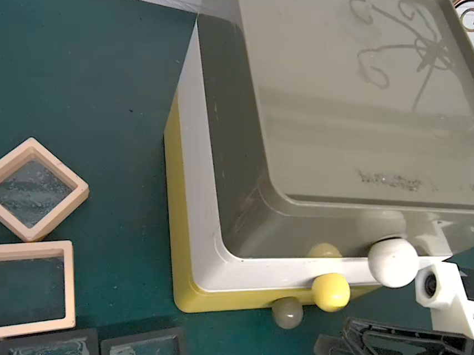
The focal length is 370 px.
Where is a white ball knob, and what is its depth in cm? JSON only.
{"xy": [393, 254], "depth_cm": 22.5}
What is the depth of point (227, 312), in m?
0.357
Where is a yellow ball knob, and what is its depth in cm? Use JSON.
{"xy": [330, 284], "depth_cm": 28.4}
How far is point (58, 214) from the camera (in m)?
0.332
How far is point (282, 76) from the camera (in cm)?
20.6
